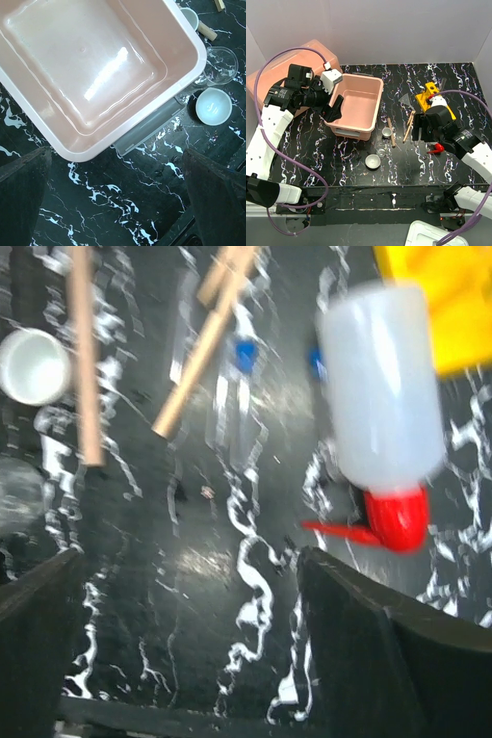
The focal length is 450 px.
The approach depth from the fingertips to the white squeeze bottle at (x=380, y=400) is about 4.4 inches.
Along the tool axis, the yellow holed rack at (x=473, y=296) sits beyond the tool tip by 7.0 inches.
To be level with the wooden sticks at (x=208, y=338), the gripper must still advance 7.2 inches.
The left/right displacement of the white squeeze bottle at (x=380, y=400) relative to the tool tip is 4.2 inches right.
